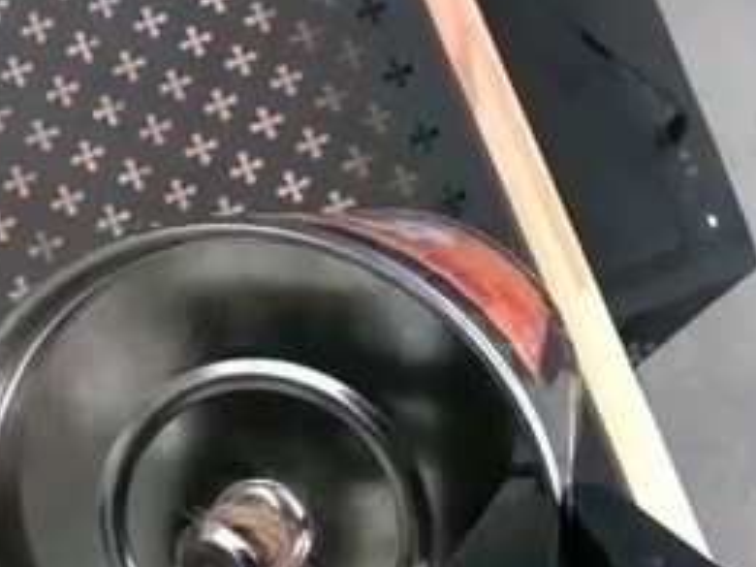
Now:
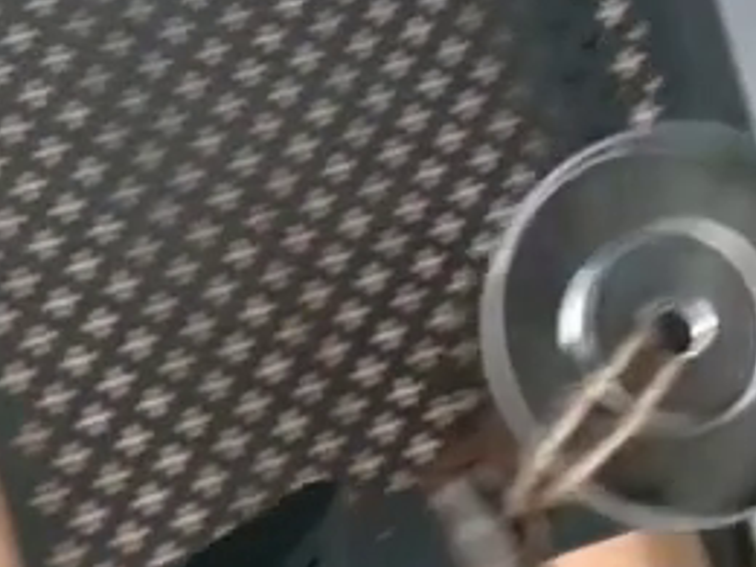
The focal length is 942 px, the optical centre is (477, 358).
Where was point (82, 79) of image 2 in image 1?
out of view
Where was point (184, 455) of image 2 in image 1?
out of view
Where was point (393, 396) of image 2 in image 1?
hidden
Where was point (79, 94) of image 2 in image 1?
out of view
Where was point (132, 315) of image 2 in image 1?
out of view
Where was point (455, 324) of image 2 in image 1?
hidden
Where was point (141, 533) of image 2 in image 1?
out of view
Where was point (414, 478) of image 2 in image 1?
out of view
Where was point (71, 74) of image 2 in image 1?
out of view
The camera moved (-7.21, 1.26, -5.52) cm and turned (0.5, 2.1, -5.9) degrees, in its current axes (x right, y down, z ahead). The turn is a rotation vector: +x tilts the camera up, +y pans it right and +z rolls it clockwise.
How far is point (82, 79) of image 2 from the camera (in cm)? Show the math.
Match in image 1: out of view, so can't triangulate
Depth ≈ 25.2 cm
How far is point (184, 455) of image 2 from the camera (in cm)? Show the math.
Match in image 1: out of view, so can't triangulate
Depth ≈ 24.7 cm
